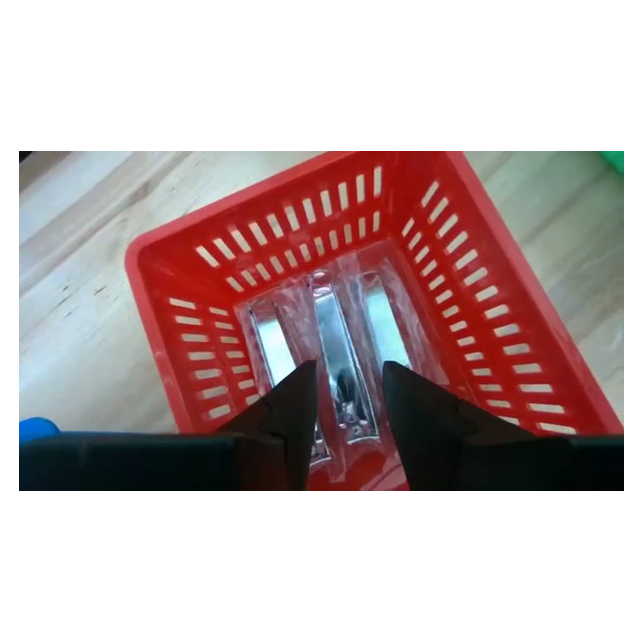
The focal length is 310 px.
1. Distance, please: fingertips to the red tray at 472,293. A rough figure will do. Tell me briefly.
The separation between the fingertips and the red tray at 472,293 measures 0.05 metres.
